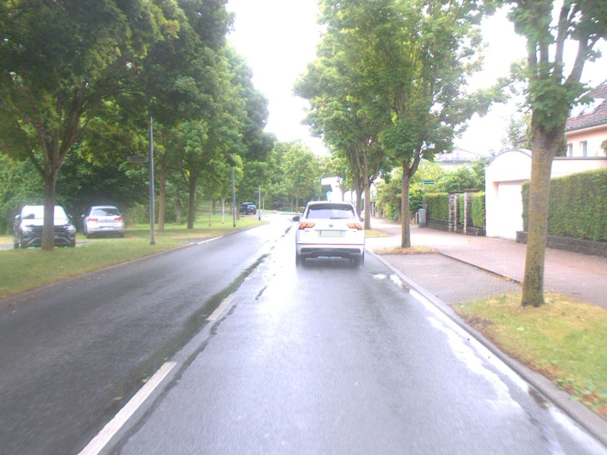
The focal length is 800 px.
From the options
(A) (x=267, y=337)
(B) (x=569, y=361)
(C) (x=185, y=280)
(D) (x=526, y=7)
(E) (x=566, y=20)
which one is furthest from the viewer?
(C) (x=185, y=280)

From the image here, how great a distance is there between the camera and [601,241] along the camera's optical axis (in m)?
20.7

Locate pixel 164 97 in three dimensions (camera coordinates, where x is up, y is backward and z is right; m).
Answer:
(3.84, -24.75, -4.31)

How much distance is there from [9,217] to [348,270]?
90.5 ft

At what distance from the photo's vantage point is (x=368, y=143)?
45484mm

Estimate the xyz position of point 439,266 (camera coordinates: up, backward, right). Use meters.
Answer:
(-0.93, -19.78, 3.40)

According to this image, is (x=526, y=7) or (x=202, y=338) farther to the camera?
(x=526, y=7)

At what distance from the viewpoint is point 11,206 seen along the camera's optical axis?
132ft

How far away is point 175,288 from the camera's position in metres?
14.8

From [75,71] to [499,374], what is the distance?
1332cm

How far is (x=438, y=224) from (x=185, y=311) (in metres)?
37.8

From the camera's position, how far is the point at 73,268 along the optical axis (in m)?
17.9

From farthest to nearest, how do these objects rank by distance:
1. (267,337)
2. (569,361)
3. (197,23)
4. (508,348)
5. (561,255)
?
(197,23), (561,255), (267,337), (508,348), (569,361)

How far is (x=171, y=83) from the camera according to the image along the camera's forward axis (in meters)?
22.9

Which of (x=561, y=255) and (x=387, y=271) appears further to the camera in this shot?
(x=561, y=255)

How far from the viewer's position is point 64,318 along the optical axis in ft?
35.5

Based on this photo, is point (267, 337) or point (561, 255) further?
point (561, 255)

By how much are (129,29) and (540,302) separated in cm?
819

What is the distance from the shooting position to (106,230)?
124 ft

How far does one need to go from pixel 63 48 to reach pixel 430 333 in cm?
1075

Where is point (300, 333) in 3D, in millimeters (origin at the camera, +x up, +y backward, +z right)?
(-1223, -9692, -33)

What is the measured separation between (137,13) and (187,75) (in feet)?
35.7

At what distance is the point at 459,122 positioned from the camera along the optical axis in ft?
82.7
